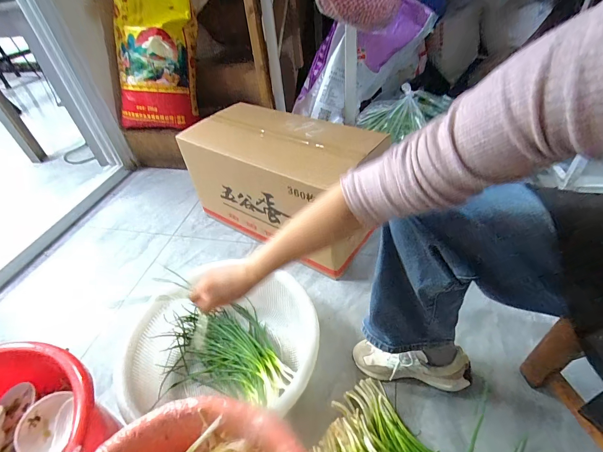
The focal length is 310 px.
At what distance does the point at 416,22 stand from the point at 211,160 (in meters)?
0.768

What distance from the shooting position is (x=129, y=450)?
0.399 meters

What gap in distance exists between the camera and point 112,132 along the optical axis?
4.490 ft

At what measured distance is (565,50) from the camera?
0.195m

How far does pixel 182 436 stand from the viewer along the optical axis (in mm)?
426

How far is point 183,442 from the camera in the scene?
1.416 feet

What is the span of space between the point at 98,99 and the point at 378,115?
111.8 cm

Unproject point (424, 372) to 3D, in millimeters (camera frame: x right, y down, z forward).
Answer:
(256, 306, 647)

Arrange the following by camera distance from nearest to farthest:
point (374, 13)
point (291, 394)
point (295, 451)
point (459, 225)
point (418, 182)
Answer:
point (418, 182)
point (295, 451)
point (459, 225)
point (291, 394)
point (374, 13)

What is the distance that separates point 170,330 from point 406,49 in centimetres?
114.1

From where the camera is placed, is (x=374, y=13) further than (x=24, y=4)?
No

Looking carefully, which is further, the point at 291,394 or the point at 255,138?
the point at 255,138

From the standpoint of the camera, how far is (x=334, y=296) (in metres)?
0.878

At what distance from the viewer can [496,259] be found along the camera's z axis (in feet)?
1.345

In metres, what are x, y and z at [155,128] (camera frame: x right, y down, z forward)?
(-0.634, -0.426, 1.354)

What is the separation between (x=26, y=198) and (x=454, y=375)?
207.1 cm

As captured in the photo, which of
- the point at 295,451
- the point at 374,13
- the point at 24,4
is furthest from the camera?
the point at 24,4

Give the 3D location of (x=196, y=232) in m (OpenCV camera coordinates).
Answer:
(-0.381, 0.024, 1.129)

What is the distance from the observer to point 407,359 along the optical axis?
637mm

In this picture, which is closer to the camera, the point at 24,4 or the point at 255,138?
the point at 255,138

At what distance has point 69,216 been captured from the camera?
1257mm

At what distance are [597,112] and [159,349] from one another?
846 millimetres

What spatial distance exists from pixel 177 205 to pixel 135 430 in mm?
978
